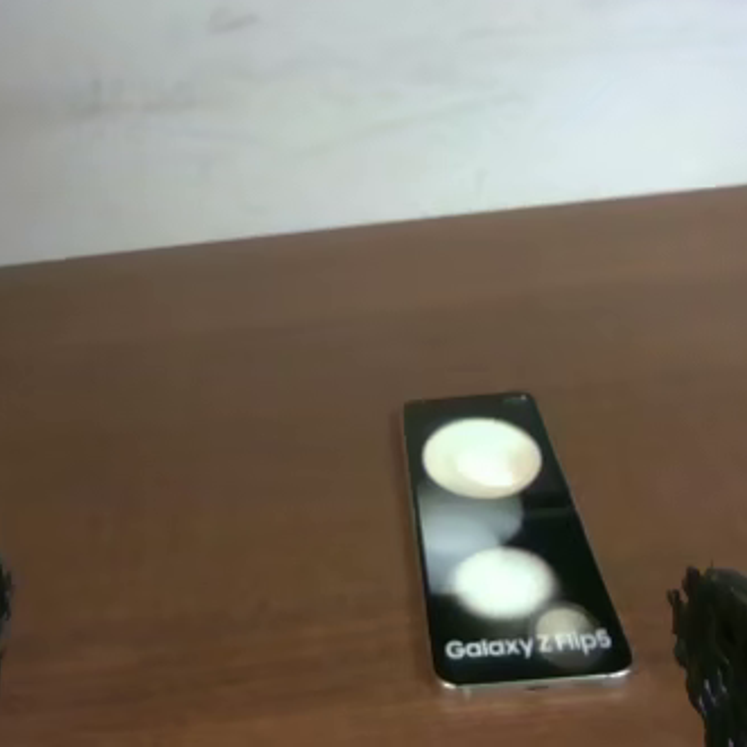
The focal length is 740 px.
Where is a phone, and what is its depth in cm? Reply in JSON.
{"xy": [526, 633], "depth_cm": 27.1}
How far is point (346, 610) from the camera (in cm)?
29.2
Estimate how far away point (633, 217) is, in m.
0.582
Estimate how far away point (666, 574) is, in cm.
29.3
